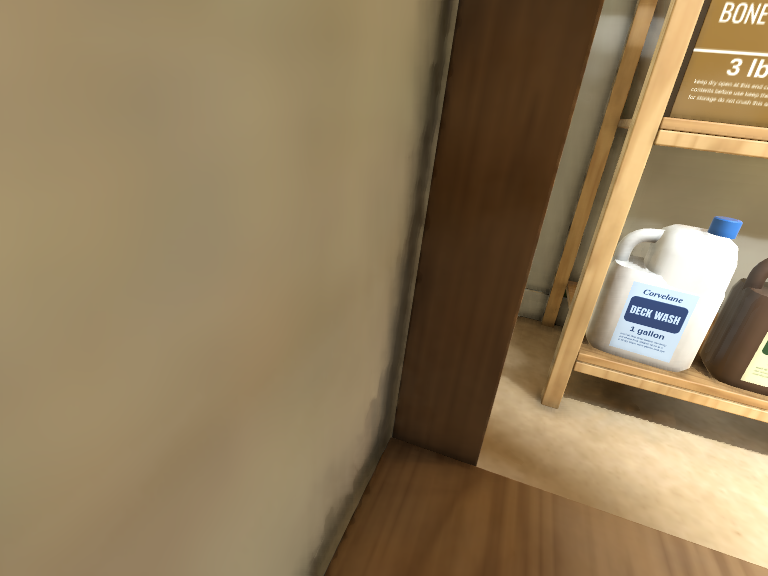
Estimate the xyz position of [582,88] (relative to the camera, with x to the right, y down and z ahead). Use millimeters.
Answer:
(477, -479, 983)

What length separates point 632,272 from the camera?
2.390 ft

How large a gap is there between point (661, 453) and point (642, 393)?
197 millimetres

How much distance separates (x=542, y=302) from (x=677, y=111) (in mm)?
649

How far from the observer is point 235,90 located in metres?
0.11

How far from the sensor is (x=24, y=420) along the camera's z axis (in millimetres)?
81

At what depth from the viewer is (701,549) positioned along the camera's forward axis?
0.34 metres

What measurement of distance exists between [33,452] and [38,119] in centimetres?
6.5

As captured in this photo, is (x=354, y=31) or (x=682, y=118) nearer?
(x=354, y=31)

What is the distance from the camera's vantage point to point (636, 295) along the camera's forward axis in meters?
0.73

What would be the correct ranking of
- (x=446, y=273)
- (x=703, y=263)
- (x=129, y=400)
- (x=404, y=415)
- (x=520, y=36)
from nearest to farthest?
(x=129, y=400) < (x=520, y=36) < (x=446, y=273) < (x=404, y=415) < (x=703, y=263)

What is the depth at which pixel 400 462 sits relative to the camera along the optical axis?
39.3 cm

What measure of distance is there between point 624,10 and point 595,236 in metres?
0.58

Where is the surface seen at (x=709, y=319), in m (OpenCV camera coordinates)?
(0.560, 0.054, 0.704)

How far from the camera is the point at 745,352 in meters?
0.70

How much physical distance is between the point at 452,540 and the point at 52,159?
35.8cm

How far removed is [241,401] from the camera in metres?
0.15

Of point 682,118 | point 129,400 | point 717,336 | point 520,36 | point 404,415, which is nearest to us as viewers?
point 129,400

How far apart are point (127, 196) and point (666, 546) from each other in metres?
0.45

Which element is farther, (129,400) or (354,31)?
(354,31)

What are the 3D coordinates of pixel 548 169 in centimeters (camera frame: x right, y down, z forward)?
(11.6, -8.3, 28.8)

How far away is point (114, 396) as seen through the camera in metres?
0.10

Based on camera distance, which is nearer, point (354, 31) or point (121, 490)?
point (121, 490)
